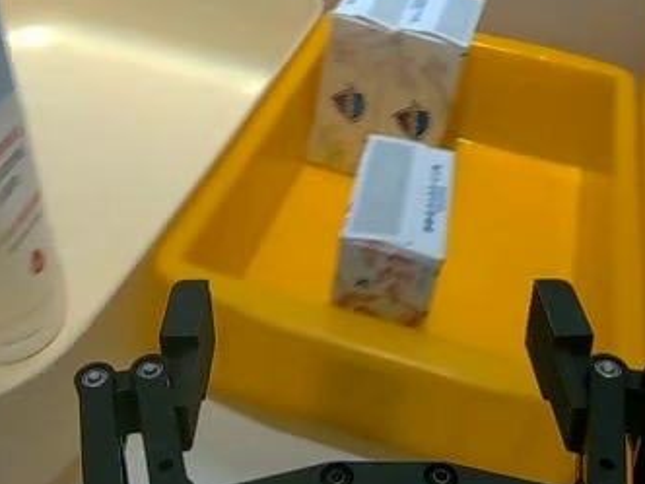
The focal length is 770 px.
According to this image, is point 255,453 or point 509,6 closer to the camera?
point 255,453

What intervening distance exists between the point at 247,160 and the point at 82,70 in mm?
224

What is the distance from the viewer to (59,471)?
11.44 inches

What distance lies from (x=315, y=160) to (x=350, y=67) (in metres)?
0.07

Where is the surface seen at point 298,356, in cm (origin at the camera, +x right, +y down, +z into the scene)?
(-0.9, 4.2, 29.3)

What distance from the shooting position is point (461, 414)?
0.29 meters

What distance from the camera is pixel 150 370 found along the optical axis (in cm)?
14.9

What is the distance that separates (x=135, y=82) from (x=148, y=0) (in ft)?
0.19

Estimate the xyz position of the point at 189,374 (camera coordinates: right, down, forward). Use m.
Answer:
(-0.026, 0.025, 0.153)

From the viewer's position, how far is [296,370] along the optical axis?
0.987 ft

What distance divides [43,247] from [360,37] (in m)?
0.18

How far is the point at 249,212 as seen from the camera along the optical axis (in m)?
0.36

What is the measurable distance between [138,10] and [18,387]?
34.0 centimetres

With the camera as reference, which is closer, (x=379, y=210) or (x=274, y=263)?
(x=379, y=210)

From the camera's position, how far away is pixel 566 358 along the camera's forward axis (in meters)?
0.15

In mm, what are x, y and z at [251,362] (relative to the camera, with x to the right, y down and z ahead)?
(-28, 46, 305)

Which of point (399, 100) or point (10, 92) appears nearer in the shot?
point (10, 92)

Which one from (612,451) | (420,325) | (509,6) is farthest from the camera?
(509,6)

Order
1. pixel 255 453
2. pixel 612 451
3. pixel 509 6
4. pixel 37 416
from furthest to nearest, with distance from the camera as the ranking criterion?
1. pixel 509 6
2. pixel 255 453
3. pixel 37 416
4. pixel 612 451

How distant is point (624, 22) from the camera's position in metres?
0.42

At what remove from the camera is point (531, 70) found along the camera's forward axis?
0.43 meters

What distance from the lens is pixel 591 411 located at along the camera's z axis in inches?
5.65

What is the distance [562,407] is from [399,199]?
0.13 metres
